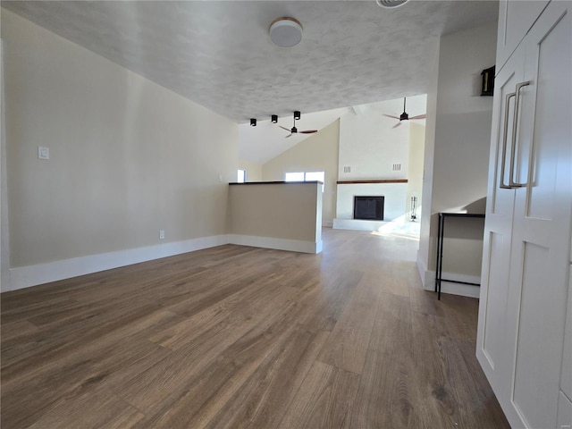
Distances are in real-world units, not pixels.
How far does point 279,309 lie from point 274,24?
7.50 feet

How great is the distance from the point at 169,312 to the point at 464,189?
103 inches

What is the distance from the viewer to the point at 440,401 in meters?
0.93

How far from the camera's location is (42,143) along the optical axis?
81.5 inches

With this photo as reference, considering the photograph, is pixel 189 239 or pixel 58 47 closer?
pixel 58 47

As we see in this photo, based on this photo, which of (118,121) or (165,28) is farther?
(118,121)

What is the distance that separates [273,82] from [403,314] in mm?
2942

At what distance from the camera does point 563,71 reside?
2.02ft

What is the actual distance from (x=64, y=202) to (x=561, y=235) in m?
3.31

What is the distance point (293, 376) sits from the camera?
104cm

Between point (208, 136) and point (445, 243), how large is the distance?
3.61 meters

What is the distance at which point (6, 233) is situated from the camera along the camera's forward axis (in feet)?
6.26

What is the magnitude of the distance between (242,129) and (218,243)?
12.3ft

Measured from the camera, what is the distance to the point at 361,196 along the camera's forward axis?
7.20 metres

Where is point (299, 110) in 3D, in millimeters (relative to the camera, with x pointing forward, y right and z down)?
(3932, 238, -1790)

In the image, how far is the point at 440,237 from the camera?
208 cm

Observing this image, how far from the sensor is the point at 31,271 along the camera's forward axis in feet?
6.71

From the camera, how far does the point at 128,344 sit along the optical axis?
1.25m

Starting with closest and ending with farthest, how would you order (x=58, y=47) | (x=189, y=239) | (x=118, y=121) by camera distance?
(x=58, y=47) → (x=118, y=121) → (x=189, y=239)

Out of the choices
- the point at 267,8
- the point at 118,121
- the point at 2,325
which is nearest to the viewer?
the point at 2,325

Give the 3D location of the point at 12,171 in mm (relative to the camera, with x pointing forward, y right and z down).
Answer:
(1914, -2292, -363)

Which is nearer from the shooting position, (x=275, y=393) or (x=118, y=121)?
(x=275, y=393)

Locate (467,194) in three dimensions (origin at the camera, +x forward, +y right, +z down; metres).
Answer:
(2.03, 1.61, -0.18)
